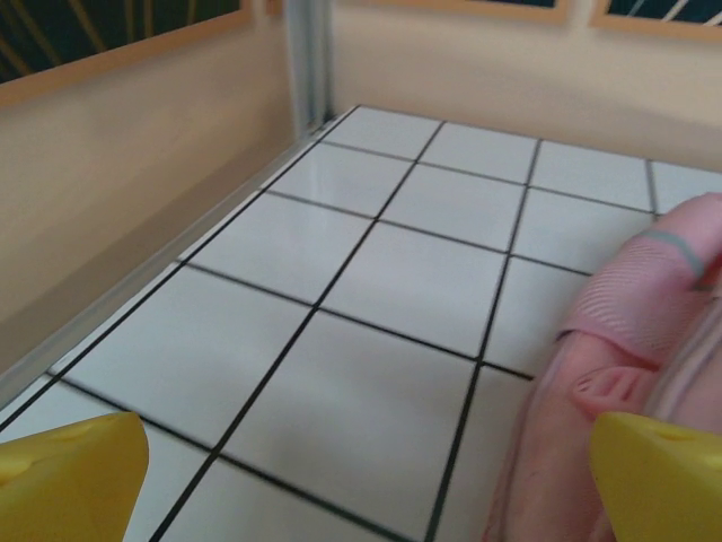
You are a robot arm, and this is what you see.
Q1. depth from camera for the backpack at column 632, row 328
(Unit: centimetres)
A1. 21.6 cm.

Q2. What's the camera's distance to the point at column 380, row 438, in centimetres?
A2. 20.8 cm.

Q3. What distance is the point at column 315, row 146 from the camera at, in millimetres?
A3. 429 mm.

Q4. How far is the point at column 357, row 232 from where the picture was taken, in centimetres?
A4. 32.7 cm.

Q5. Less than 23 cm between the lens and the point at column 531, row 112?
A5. No.

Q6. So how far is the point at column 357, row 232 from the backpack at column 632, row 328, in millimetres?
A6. 184 mm.

